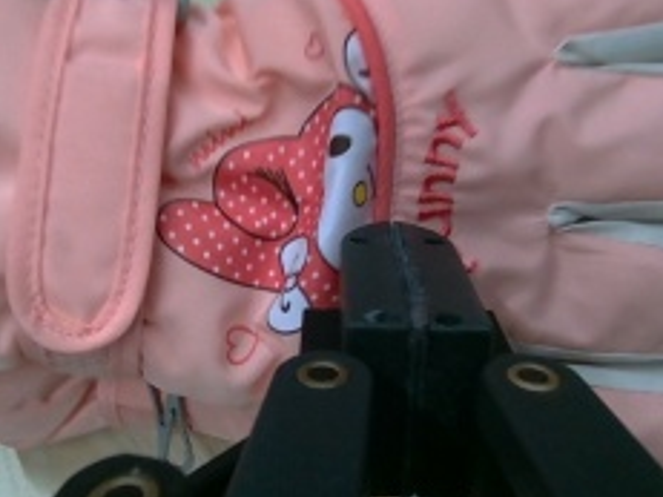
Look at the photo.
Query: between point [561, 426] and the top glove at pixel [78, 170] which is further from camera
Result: top glove at pixel [78, 170]
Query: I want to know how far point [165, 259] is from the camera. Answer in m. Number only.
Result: 0.096
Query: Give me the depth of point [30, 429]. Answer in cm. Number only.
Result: 14.5
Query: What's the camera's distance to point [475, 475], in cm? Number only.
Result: 7.6
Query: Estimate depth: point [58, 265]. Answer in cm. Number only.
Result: 9.3
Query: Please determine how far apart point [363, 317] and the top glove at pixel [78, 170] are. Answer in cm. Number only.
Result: 5.7
